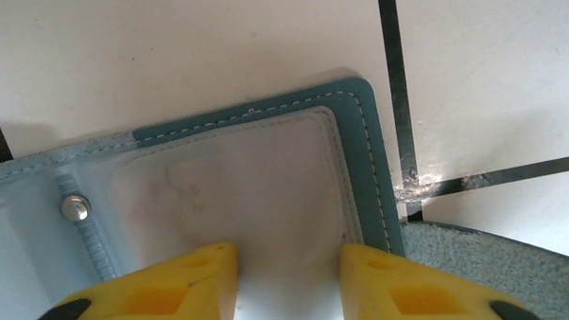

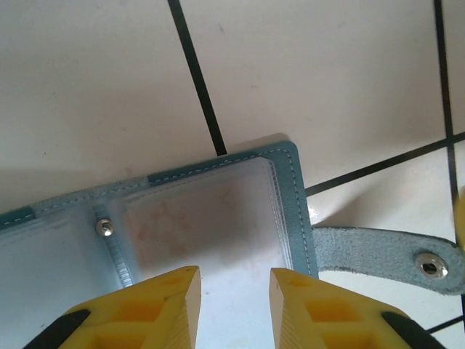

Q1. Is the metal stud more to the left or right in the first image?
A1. left

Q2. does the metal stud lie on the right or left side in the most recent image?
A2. right

